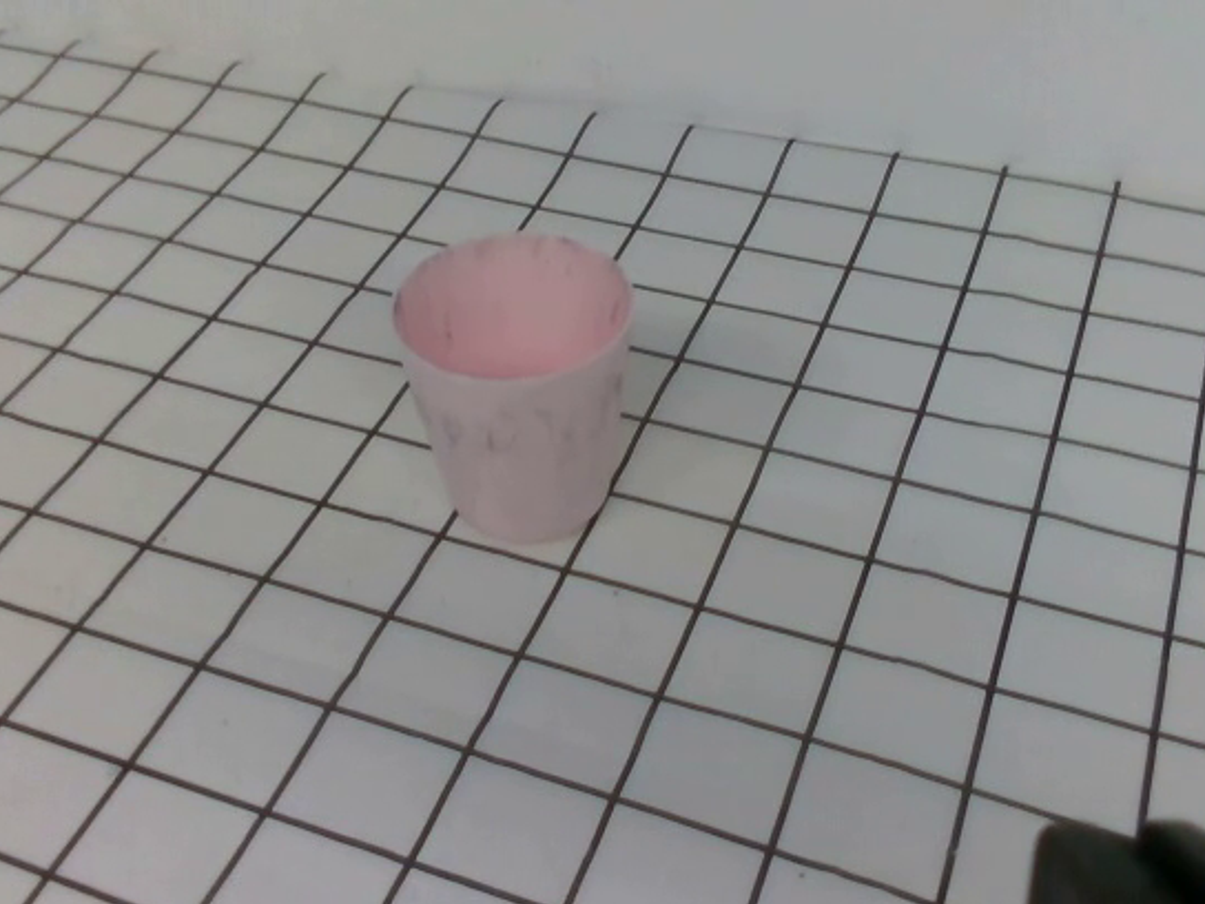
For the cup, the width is 0.069 m.
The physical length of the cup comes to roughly 0.107 m.
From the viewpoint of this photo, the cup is 0.471 m away.
